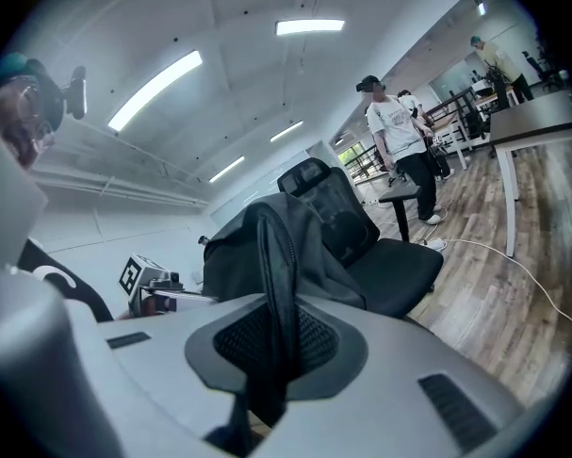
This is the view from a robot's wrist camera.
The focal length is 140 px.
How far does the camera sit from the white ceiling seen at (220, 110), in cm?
That's 252.2cm.

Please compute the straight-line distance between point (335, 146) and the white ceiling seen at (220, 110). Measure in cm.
roughly 423.5cm

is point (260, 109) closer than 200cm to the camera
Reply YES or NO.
NO.

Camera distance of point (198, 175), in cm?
It's about 389.0cm away.

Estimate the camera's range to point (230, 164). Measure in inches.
Somewhere near 139.8in.

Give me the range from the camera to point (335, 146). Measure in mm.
Its depth is about 4952mm.

